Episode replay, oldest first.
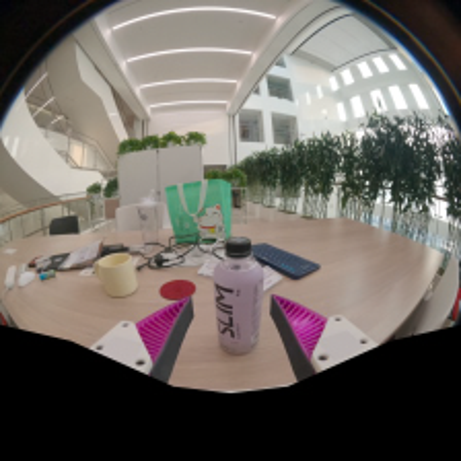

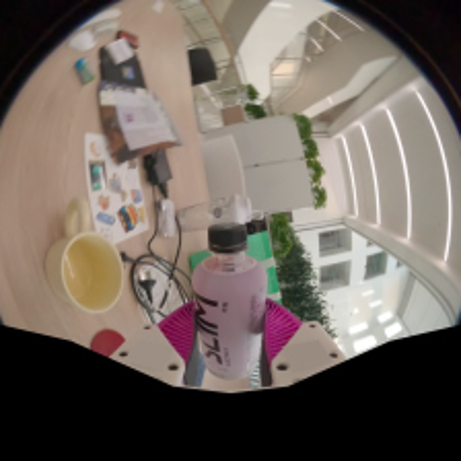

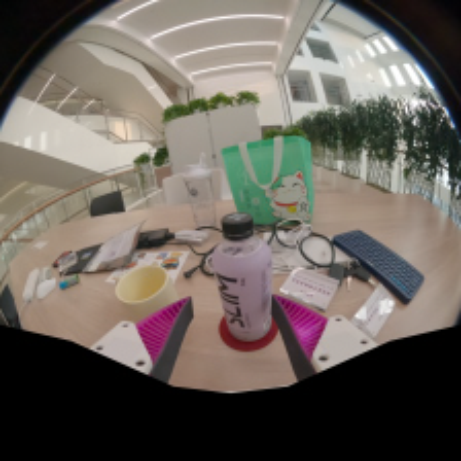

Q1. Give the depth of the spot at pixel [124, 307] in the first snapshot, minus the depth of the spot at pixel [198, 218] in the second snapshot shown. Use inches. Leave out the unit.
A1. -7.0

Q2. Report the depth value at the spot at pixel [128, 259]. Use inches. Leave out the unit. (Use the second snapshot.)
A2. 12.1

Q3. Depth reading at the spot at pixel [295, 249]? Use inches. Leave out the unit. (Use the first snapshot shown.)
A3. 25.7

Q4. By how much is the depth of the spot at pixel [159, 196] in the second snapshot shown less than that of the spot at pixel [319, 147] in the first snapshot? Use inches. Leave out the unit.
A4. 83.3

